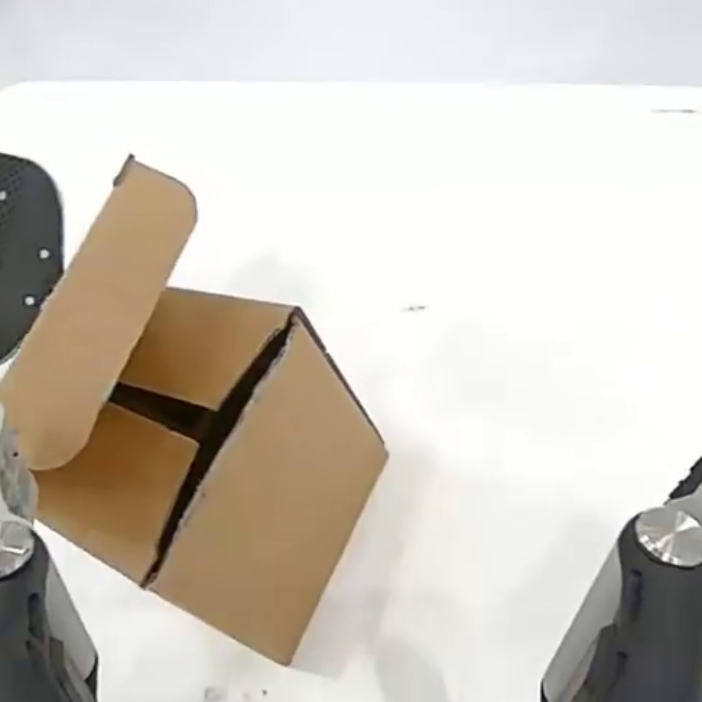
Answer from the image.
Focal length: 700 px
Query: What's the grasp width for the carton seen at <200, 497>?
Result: 0.081m
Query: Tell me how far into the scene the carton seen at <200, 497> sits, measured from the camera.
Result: 0.182m
